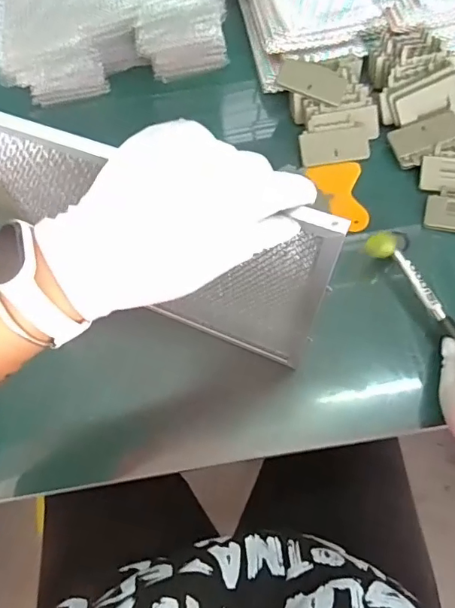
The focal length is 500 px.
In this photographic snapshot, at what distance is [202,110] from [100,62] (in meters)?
0.166

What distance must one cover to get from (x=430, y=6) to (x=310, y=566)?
661 millimetres

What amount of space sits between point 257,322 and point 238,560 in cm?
21.4

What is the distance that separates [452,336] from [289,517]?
345 mm

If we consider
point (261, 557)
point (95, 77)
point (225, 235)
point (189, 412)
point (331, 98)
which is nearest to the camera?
point (225, 235)

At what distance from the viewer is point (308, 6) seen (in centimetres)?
61.9

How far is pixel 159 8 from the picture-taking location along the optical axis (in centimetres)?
57.5

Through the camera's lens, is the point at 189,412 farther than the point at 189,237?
Yes

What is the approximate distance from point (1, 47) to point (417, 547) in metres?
0.812

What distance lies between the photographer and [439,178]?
1.998ft

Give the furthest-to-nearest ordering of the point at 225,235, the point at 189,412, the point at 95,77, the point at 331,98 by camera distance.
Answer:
the point at 95,77 → the point at 331,98 → the point at 189,412 → the point at 225,235

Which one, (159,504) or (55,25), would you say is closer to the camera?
(55,25)

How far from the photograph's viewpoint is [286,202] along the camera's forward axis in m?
0.287

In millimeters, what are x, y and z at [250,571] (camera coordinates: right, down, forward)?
(15, 175, 330)

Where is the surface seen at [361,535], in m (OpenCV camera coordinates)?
(0.173, 0.299, 0.653)

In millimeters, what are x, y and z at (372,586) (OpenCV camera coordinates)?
(86, 168, 301)

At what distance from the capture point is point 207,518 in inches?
28.06

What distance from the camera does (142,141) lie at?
282 millimetres

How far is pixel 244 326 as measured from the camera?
1.629ft

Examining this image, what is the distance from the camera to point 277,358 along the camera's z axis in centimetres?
53.0

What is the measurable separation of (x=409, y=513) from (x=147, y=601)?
49.4cm

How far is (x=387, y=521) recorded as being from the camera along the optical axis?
0.659m

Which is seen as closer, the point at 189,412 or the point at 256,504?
the point at 189,412
